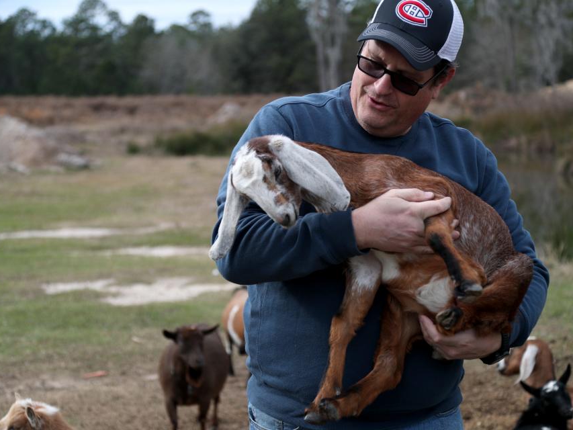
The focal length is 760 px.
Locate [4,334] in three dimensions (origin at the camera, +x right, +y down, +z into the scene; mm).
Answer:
(-2998, 1267, 8106)

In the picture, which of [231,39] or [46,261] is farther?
[231,39]

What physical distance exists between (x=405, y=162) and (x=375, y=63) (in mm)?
386

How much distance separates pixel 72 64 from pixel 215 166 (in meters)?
45.2

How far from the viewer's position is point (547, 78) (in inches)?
1970

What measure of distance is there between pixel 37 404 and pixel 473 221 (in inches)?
128

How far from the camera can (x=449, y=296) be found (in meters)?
2.70

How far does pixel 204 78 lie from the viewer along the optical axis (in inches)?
2535

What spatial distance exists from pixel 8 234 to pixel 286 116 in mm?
12586

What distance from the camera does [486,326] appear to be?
108 inches

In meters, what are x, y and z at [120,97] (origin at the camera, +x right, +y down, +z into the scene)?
(-12.43, -8.79, 57.09)

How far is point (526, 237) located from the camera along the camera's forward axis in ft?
10.3

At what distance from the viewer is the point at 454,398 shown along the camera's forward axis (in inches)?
117

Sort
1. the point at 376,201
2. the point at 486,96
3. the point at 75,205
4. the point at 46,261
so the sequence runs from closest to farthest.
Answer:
the point at 376,201 → the point at 46,261 → the point at 75,205 → the point at 486,96

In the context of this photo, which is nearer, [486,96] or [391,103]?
[391,103]

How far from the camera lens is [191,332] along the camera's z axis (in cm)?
628

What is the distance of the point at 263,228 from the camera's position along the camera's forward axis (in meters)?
2.55

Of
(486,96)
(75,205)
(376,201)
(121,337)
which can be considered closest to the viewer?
(376,201)

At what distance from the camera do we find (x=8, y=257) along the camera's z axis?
12.0 meters

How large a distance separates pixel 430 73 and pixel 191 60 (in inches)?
2649

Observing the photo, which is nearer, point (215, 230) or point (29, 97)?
point (215, 230)

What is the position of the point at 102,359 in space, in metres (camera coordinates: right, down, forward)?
(-1.80, 1.41, 7.45)

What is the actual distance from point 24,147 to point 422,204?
2540cm
